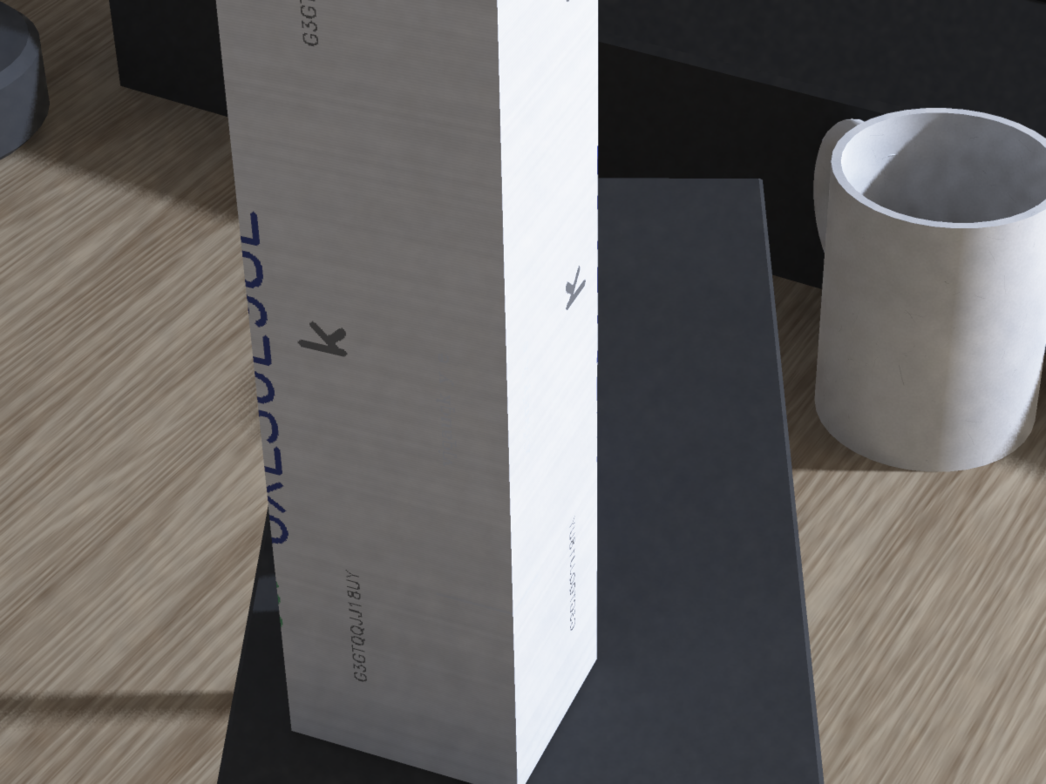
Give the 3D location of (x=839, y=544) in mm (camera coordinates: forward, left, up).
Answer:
(716, -96, -46)

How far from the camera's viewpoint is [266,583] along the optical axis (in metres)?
0.468

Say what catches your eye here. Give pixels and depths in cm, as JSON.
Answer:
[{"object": "mug", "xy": [930, 289], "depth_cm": 70.4}]

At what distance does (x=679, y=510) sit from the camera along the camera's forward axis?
19.07 inches

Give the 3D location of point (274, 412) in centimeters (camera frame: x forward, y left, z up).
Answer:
(38.9, 4.1, -0.3)

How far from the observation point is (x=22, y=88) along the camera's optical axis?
902 mm

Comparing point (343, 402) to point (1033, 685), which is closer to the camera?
point (343, 402)

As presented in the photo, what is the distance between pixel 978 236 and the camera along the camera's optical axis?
0.692 meters

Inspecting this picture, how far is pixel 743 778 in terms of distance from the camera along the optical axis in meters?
0.423

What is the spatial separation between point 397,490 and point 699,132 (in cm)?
45.2

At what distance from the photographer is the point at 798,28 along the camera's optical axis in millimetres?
980

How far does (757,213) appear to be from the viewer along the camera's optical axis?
57.7 centimetres

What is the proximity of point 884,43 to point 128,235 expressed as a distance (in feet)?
1.057

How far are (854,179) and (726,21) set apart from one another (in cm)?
25.7

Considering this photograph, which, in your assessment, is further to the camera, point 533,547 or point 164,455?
point 164,455

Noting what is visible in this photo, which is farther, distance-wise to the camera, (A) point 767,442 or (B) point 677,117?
(B) point 677,117

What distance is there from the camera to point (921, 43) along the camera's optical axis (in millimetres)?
967

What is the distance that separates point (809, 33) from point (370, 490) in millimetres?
625
